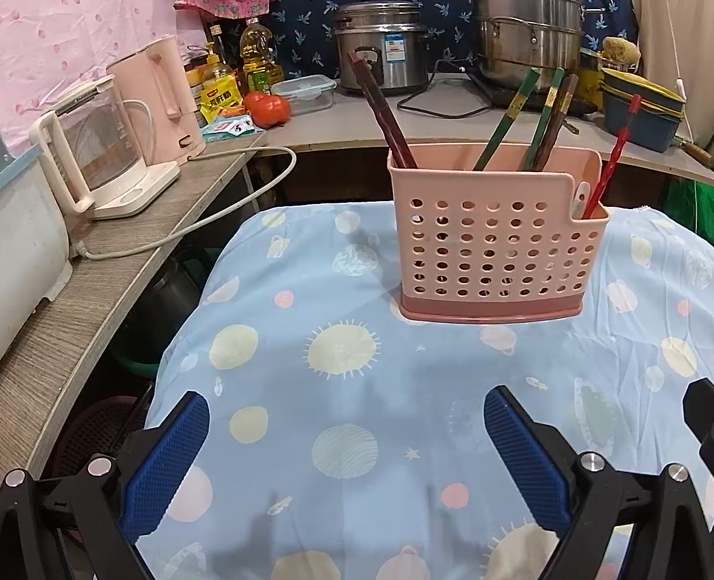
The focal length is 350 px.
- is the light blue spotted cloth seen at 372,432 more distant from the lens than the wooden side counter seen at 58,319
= nope
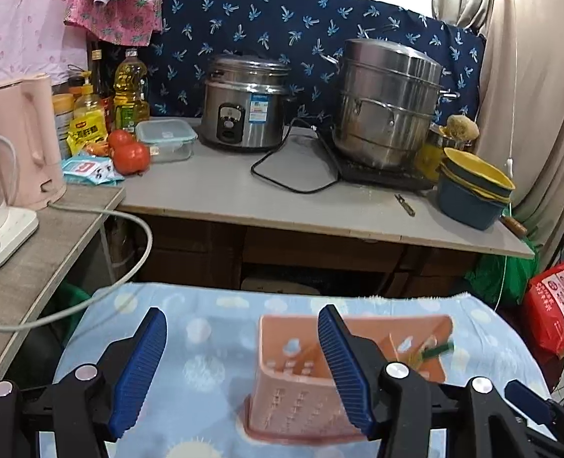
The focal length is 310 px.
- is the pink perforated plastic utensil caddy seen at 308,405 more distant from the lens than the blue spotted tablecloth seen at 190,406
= nope
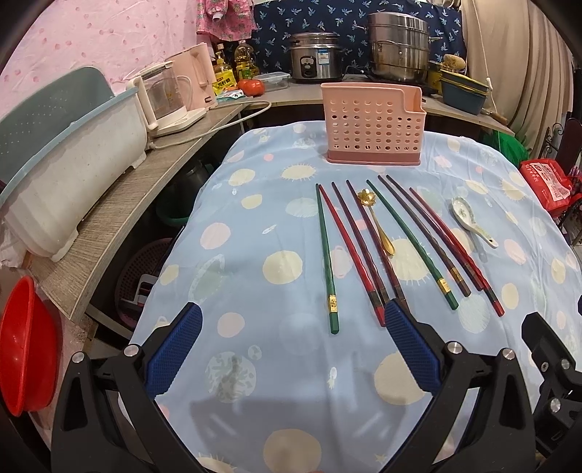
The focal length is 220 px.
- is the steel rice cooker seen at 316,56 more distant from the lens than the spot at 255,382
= yep
